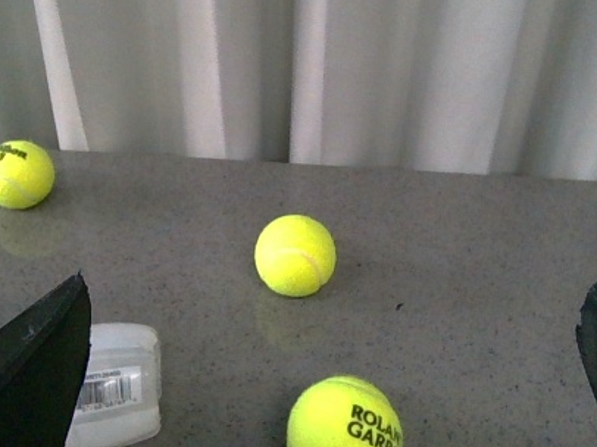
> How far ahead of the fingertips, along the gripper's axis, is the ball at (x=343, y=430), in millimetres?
127 mm
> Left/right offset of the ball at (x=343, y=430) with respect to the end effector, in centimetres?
Right 2.8 cm
